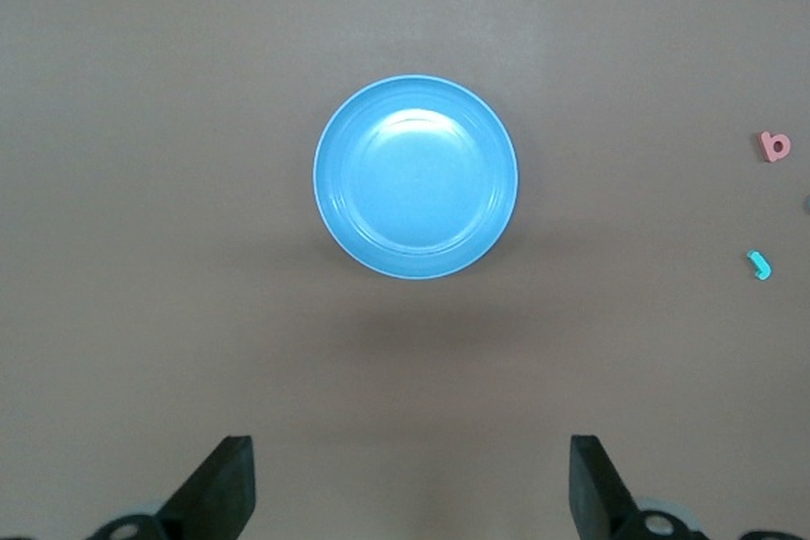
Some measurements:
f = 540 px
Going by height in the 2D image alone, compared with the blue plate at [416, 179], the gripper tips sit lower.
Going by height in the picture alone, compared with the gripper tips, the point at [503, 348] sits higher.
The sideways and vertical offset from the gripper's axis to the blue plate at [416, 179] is 2.2 centimeters to the left and 9.4 centimeters up.
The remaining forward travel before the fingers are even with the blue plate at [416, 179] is 38.3 centimeters.
